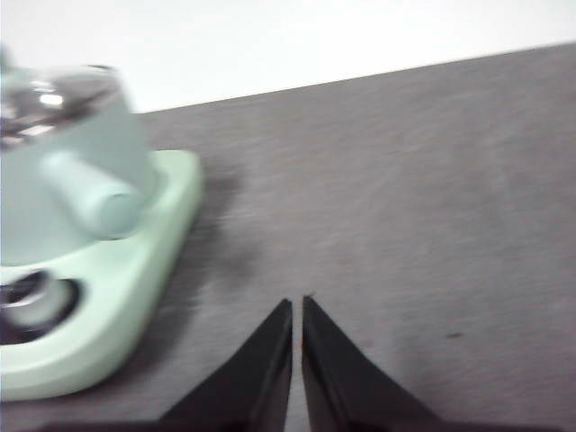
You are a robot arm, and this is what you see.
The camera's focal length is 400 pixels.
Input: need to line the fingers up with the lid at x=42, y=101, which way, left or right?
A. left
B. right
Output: A. left
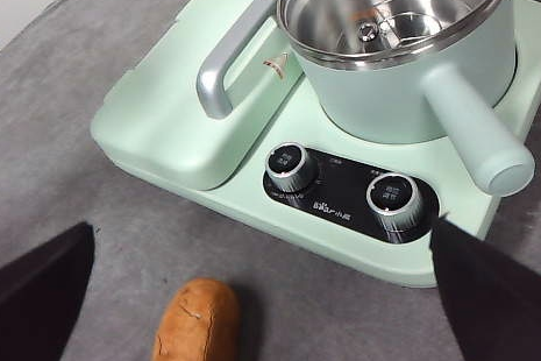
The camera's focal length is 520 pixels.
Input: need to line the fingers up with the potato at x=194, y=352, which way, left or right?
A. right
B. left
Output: B. left
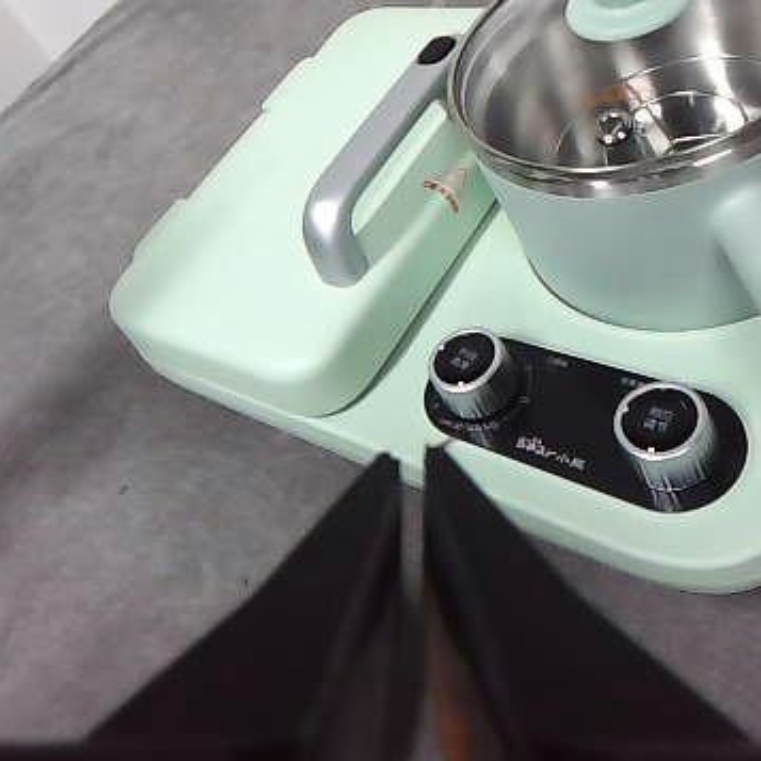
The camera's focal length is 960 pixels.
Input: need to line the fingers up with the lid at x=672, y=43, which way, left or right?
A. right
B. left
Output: A. right
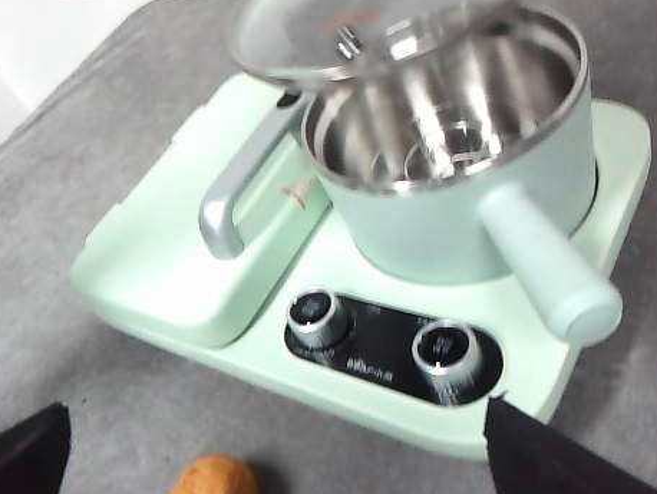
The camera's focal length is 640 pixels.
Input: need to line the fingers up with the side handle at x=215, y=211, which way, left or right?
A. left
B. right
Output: A. left
